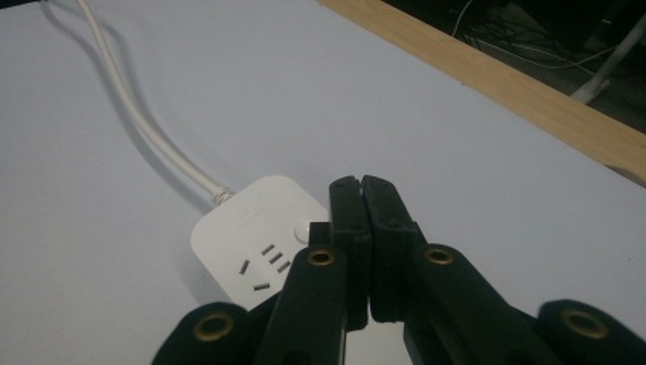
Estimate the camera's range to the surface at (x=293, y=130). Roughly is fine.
Approximately 26 centimeters
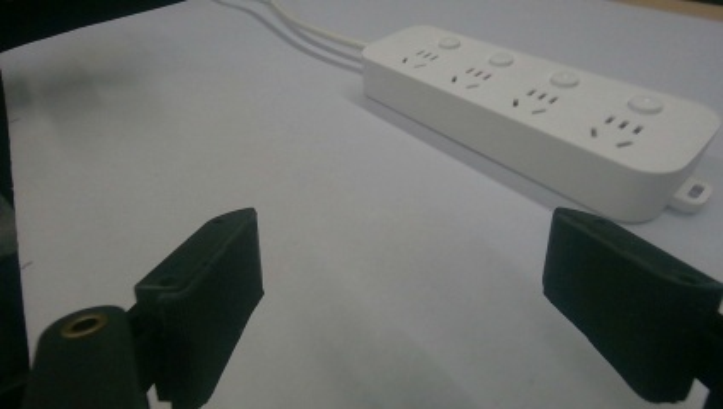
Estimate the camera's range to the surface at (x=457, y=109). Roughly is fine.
Approximately 21 centimeters
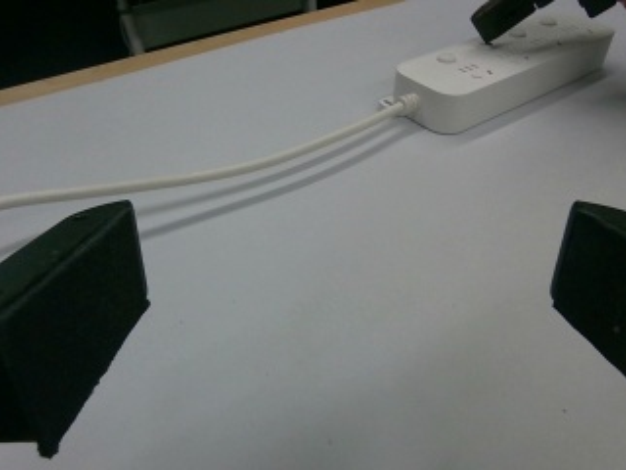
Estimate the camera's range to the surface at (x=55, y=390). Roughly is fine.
Approximately 6 centimeters
